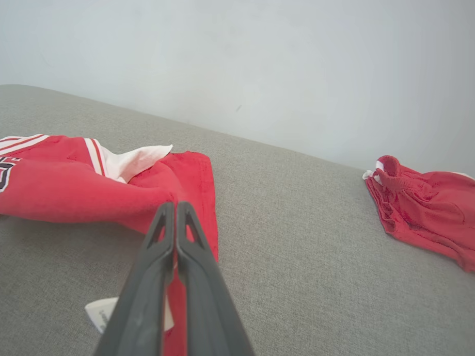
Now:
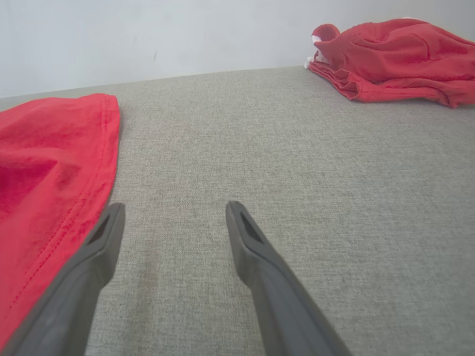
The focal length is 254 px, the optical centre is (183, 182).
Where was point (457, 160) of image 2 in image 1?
[443, 320]
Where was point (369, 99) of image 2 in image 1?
[401, 239]
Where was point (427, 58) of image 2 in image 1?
[460, 225]
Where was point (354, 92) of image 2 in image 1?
[392, 227]
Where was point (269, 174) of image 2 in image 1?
[302, 277]
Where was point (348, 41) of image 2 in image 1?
[402, 187]
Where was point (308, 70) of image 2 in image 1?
[364, 183]
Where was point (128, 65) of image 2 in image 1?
[213, 108]
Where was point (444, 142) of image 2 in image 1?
[441, 301]
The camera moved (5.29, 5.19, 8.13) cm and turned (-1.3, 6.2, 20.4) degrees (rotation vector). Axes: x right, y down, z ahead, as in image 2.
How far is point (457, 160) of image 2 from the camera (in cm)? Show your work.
Match in image 1: (443, 320)
Lens distortion: too large to triangulate
Estimated depth: about 17.2 cm
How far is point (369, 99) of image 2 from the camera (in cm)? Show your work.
Match in image 1: (401, 239)
Lens distortion: too large to triangulate
Estimated depth: about 23.6 cm
